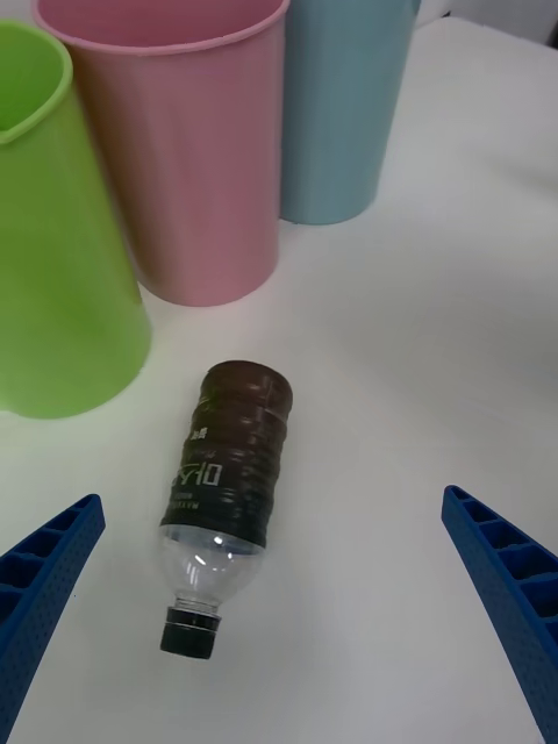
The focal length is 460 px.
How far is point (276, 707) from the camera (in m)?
0.27
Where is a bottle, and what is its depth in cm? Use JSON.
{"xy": [214, 530], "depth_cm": 26.1}
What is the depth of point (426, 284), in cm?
44.7
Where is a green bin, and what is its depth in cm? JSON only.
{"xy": [72, 316], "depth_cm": 29.6}
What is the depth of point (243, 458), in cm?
28.8
